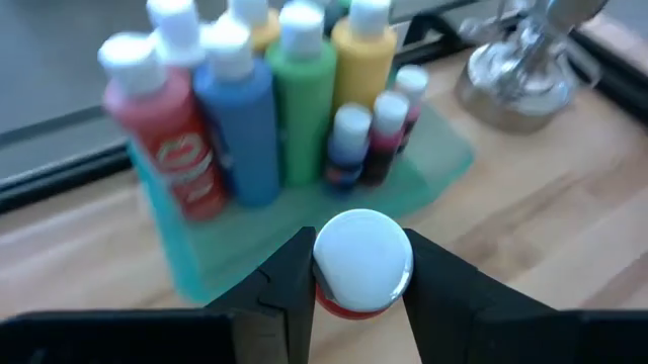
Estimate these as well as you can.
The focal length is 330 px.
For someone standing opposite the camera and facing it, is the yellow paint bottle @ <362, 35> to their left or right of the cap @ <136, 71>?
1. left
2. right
1
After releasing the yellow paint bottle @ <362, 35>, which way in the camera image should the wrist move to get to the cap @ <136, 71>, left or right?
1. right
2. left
2
